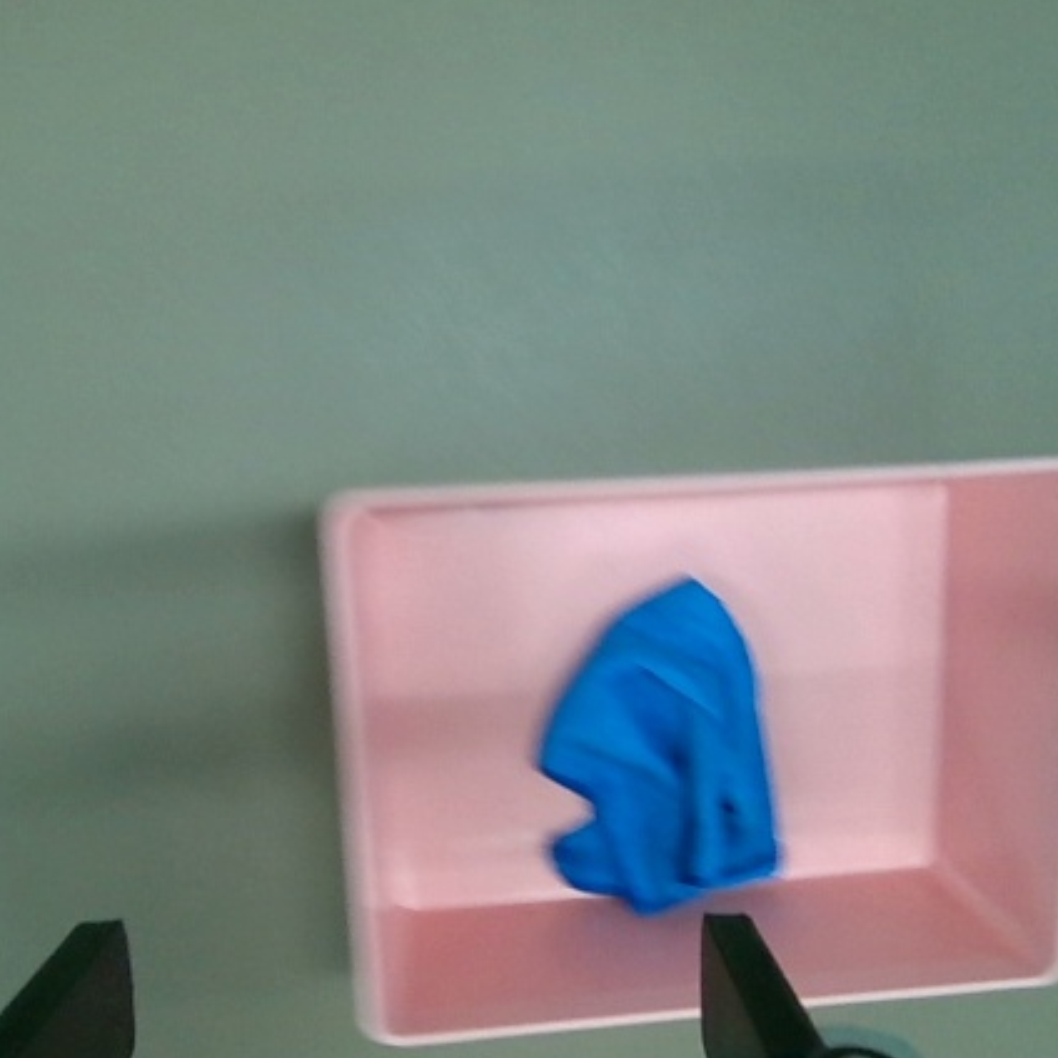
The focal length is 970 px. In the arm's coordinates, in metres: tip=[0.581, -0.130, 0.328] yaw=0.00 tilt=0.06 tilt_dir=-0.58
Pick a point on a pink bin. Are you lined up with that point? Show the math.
Pink bin: pixel (909, 602)
Where the gripper would land: (417, 604)
Offset right in the image ≈ 0.259 m
Offset up in the image ≈ -0.005 m
Image right, in the arm's axes = (cos(yaw), sin(yaw)) = (cos(0.00), sin(0.00)) = (1.000, 0.000)
Image up, in the arm's axes = (-sin(yaw), cos(yaw)) = (0.000, 1.000)
Move = offset right × image right + offset up × image up = 0.259 × (1.000, 0.000) + (-0.005) × (0.000, 1.000) = (0.259, -0.005) m
Goal = tip + move = (0.581, -0.130) + (0.259, -0.005) = (0.840, -0.135) m
Length of the move = √(0.259² + (-0.005)²) = 0.259 m
Lined up (within 0.02 m)? 0.259 ≥ 0.02, so no
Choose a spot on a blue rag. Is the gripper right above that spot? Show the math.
Blue rag: pixel (655, 734)
Where the gripper would land: (417, 604)
Offset right in the image ≈ 0.116 m
Offset up in the image ≈ -0.063 m
Image right, in the arm's axes = (cos(yaw), sin(yaw)) = (cos(0.00), sin(0.00)) = (1.000, 0.000)
Image up, in the arm's axes = (-sin(yaw), cos(yaw)) = (0.000, 1.000)
Move = offset right × image right + offset up × image up = 0.116 × (1.000, 0.000) + (-0.063) × (0.000, 1.000) = (0.116, -0.063) m
Goal = tip + move = (0.581, -0.130) + (0.116, -0.063) = (0.697, -0.193) m
Length of the move = √(0.116² + (-0.063)²) = 0.132 m
Lined up (within 0.02 m)? 0.132 ≥ 0.02, so no
